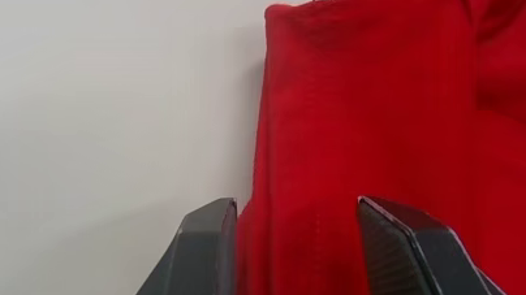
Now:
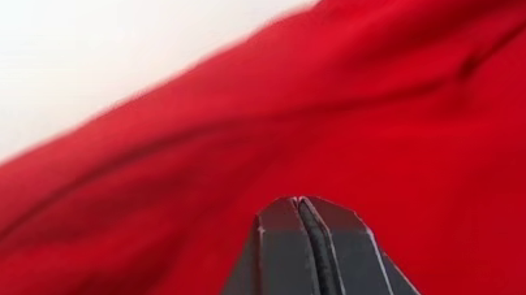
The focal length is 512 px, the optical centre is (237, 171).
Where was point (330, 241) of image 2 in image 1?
on the gripper
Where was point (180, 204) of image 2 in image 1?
out of view
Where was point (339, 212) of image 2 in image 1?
on the gripper
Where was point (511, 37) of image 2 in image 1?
out of view
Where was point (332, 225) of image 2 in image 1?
on the gripper
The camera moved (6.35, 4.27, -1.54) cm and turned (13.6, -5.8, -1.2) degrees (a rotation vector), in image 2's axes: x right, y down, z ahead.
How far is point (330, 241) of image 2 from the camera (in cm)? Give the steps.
In image 1: it moves with the camera, so can't triangulate
Depth by eye: about 7.3 cm
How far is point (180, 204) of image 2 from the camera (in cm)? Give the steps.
In image 1: out of view, so can't triangulate
Depth by eye: about 10.4 cm
